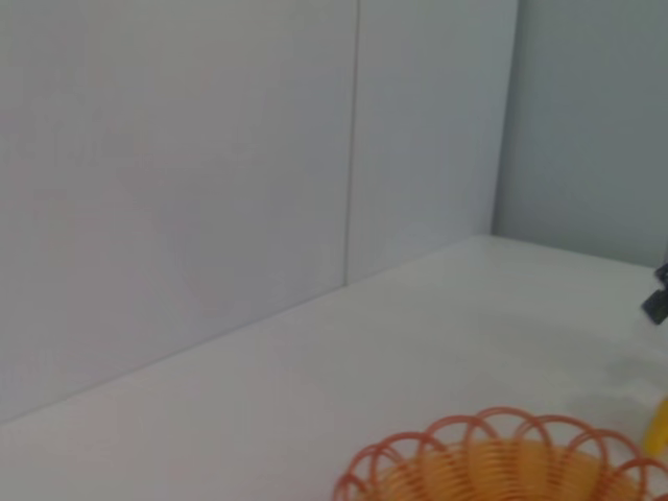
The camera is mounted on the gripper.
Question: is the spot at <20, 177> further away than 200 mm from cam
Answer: yes

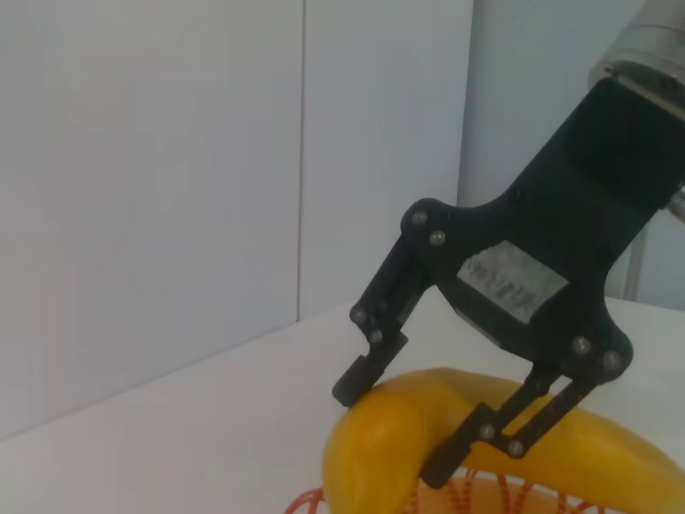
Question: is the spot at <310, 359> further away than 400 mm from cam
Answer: yes

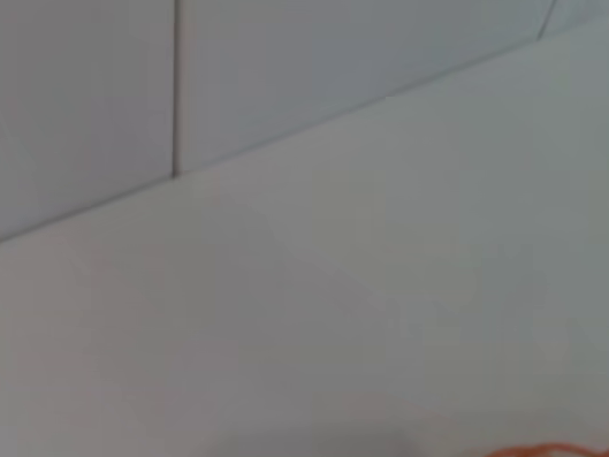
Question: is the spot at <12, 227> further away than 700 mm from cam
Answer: no

